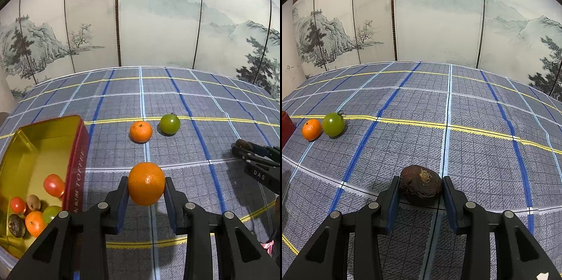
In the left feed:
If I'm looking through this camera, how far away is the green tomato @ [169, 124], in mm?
The green tomato @ [169, 124] sits about 217 mm away.
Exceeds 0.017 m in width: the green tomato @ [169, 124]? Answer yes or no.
Yes
